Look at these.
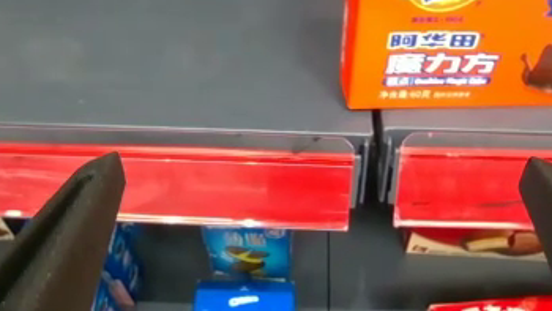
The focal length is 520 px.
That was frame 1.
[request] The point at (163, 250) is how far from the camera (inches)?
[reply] The camera is 26.7 inches from the point at (163, 250).
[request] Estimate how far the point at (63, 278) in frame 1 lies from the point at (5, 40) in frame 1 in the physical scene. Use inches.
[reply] 10.1 inches
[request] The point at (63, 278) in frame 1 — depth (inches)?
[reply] 3.6 inches, roughly.
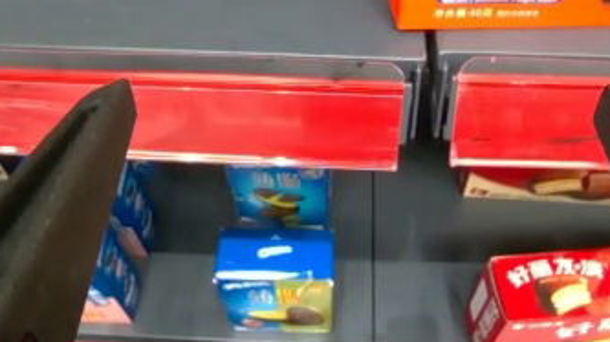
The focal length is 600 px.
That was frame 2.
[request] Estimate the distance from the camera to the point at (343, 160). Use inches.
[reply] About 10.0 inches from the camera.
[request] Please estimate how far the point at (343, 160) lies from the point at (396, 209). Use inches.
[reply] I get 17.0 inches.
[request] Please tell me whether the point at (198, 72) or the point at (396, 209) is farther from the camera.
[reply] The point at (396, 209) is further.
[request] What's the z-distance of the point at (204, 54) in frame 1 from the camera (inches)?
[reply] It's roughly 11.3 inches from the lens.
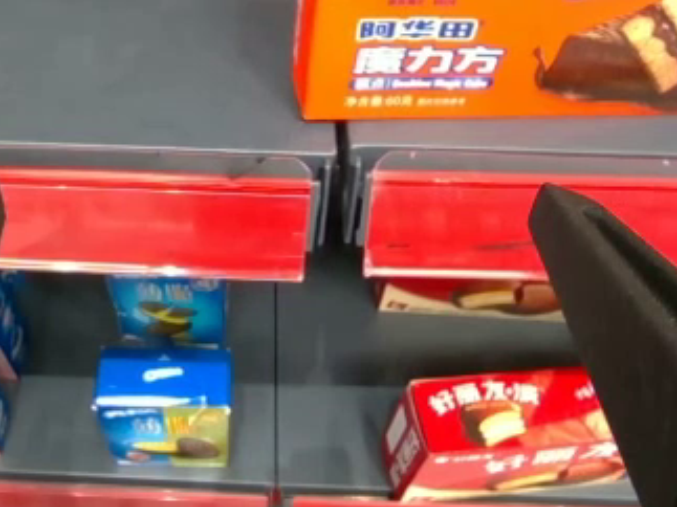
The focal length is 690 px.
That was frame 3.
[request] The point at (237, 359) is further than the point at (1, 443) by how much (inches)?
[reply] 3.6 inches farther.
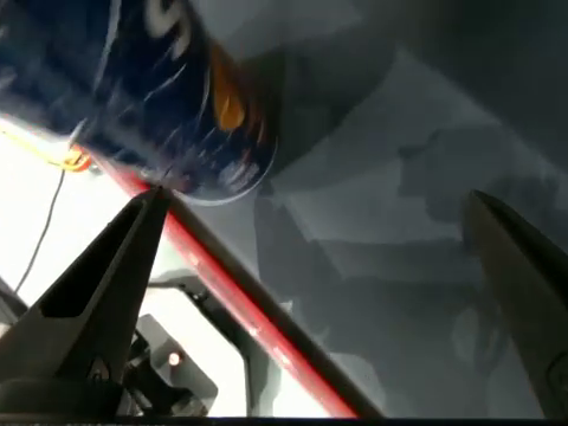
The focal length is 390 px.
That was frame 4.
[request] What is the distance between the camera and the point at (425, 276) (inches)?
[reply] Roughly 7.8 inches from the viewpoint.
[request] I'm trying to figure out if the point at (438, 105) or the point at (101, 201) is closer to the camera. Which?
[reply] That would be the point at (438, 105).
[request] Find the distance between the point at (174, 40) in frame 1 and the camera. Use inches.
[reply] Close to 11.7 inches.
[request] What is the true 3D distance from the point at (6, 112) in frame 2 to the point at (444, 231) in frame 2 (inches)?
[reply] It's about 19.6 inches.
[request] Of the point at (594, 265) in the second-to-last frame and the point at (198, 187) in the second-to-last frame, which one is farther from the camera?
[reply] Farther: the point at (198, 187) in the second-to-last frame
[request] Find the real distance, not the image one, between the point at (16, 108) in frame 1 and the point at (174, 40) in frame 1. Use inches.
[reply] About 3.5 inches apart.
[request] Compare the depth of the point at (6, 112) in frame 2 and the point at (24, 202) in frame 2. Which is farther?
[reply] That's the point at (6, 112) in frame 2.
